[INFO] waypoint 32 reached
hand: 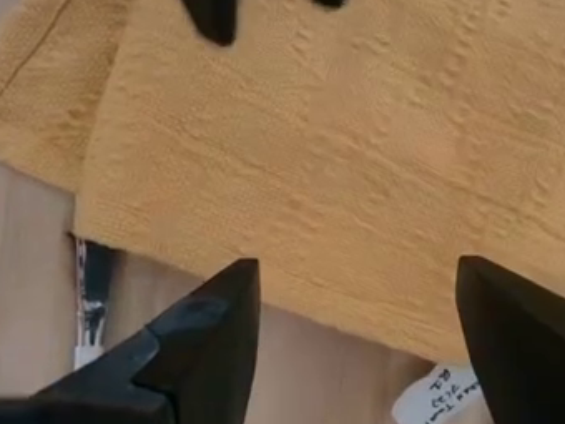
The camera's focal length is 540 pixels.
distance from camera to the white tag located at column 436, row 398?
242 millimeters.
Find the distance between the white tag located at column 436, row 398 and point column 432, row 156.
113 millimeters.
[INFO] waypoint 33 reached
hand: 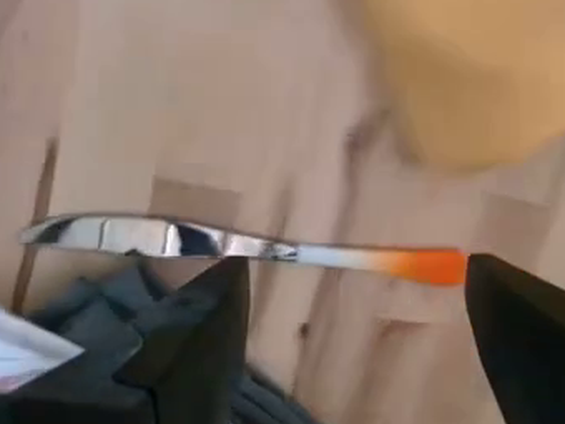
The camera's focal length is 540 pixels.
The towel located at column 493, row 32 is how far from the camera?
274 millimeters.
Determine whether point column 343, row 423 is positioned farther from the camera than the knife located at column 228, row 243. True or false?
True.
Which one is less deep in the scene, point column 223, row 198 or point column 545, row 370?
Point column 545, row 370.
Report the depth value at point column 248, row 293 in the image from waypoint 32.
90 millimeters.
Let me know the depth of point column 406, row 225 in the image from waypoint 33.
297 millimeters.
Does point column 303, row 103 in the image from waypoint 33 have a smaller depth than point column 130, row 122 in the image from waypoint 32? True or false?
False.
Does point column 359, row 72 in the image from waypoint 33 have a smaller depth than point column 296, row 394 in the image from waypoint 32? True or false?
False.
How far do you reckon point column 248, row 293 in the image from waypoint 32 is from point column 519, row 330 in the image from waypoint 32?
43 millimeters.
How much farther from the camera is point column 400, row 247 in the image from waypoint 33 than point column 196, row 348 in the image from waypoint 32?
232 millimeters.
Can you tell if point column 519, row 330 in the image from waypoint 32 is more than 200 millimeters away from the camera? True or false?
False.
